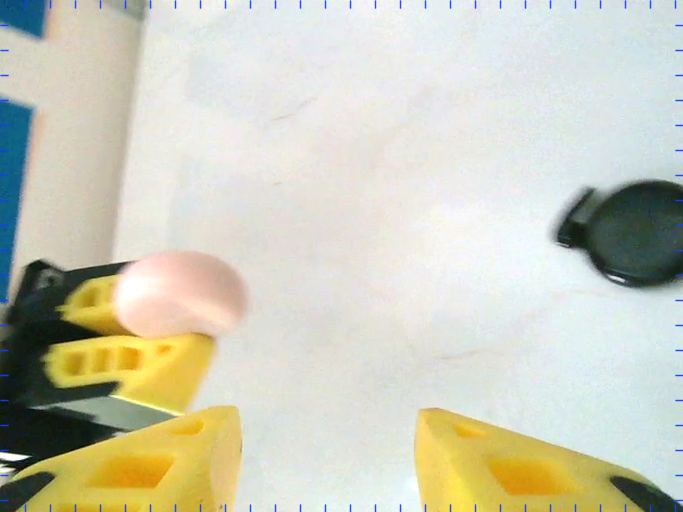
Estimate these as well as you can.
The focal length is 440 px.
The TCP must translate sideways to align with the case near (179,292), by 5.2 centimeters to the left.
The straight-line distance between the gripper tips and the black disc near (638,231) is 17.7 centimeters.
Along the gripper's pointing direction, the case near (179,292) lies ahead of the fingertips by 6.4 centimeters.
